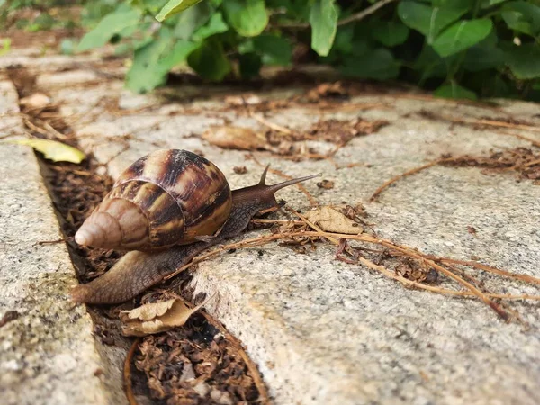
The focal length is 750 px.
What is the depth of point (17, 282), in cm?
28.6
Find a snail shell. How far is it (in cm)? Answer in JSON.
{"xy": [159, 203], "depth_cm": 30.8}
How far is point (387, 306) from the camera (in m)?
0.274
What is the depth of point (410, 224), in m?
0.326
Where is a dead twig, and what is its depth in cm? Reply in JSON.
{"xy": [405, 175], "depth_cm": 37.8}
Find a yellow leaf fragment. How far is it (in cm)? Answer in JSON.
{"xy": [157, 317], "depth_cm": 28.6}
